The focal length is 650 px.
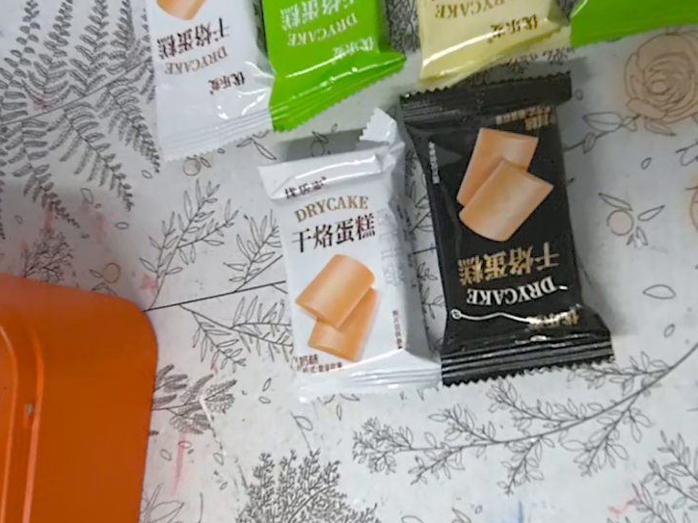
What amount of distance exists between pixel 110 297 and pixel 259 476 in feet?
0.303

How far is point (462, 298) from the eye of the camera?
19.9 cm

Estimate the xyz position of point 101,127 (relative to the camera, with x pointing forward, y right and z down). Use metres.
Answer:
(0.286, -0.101, -0.053)

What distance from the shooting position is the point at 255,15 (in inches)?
9.45

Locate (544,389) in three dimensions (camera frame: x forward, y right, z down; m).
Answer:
(0.203, 0.064, 0.038)

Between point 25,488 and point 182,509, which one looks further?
point 182,509

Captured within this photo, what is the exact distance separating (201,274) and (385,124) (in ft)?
0.314

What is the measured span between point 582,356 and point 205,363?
14.4 centimetres

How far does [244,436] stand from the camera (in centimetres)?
25.3

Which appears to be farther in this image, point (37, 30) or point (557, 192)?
point (37, 30)

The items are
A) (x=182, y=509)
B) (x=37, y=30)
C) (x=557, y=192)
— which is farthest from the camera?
(x=37, y=30)

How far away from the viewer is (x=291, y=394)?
0.244m

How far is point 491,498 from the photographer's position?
0.210 m

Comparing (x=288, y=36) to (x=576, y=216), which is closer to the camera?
(x=576, y=216)

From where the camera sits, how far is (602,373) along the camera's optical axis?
0.641ft

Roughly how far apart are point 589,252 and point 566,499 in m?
0.073

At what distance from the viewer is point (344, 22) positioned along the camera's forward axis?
8.59 inches

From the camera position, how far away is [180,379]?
0.266 m

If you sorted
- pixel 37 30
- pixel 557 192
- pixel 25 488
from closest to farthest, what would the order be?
pixel 557 192 → pixel 25 488 → pixel 37 30

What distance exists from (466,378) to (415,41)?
0.357 feet

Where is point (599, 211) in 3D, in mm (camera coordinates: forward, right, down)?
(196, 80, -15)

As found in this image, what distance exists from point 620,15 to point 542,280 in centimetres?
7.6

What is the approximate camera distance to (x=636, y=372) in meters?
0.191
